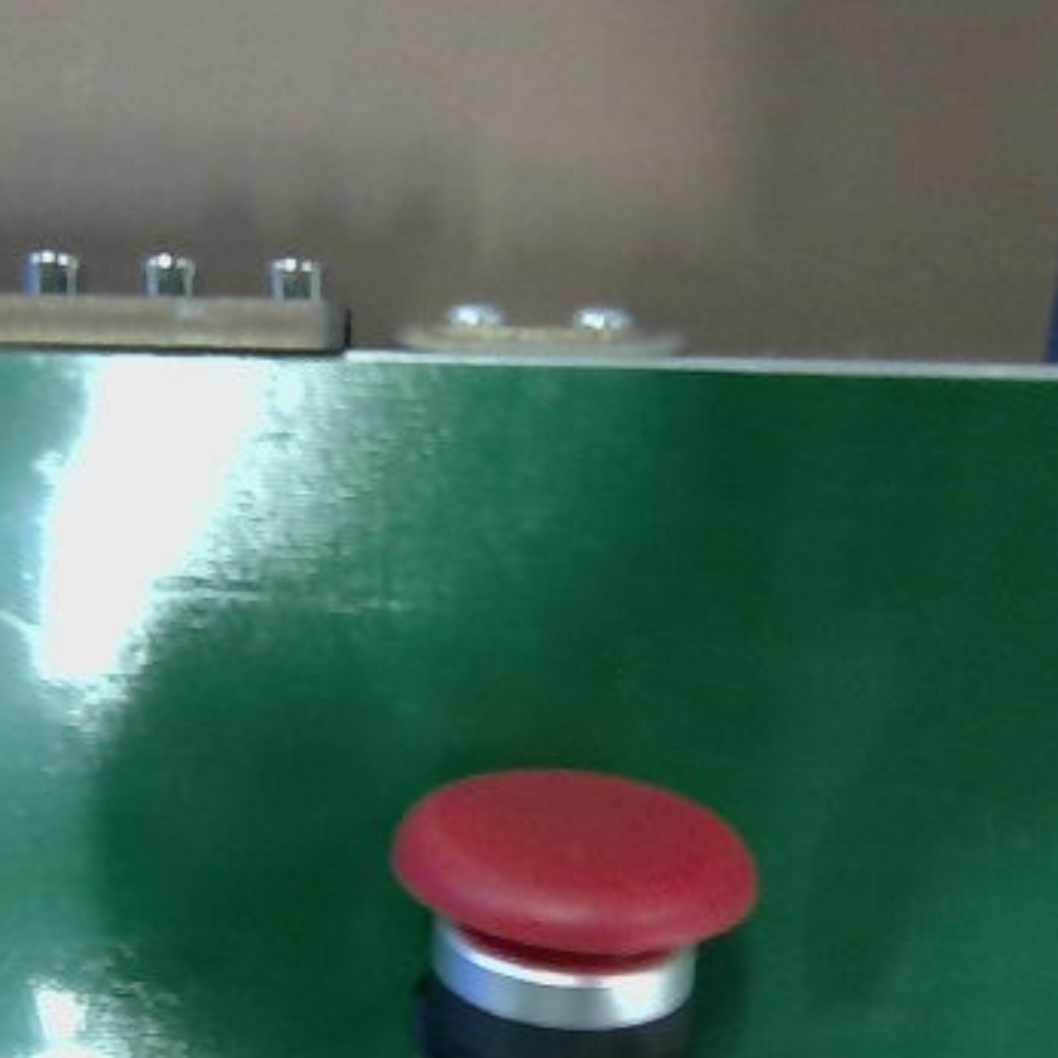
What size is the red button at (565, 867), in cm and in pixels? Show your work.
True span ≈ 4.4 cm
Edges: (395, 839), (755, 899)
Apparent span = sqrt((755 - 395)^2 + (899 - 839)^2) = 365 px
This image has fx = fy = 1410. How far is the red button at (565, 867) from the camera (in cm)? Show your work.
Depth = focal length * true span / apparent span = 1410 * 4.4 / 365 = 17.0 cm
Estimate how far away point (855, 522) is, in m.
0.16
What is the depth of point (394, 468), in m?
0.17
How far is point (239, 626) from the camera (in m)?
0.17
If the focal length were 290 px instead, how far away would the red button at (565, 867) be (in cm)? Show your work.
Depth = focal length * true span / apparent span = 290 * 4.4 / 365 = 3.5 cm
